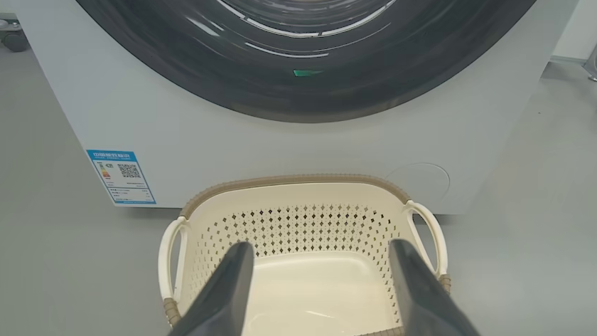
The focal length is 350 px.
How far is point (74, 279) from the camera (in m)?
0.492
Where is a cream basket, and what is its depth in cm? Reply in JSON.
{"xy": [320, 222], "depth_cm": 51.1}
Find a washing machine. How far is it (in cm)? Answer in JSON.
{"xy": [250, 58], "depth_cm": 33.2}
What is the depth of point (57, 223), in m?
0.556
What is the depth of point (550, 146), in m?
0.827
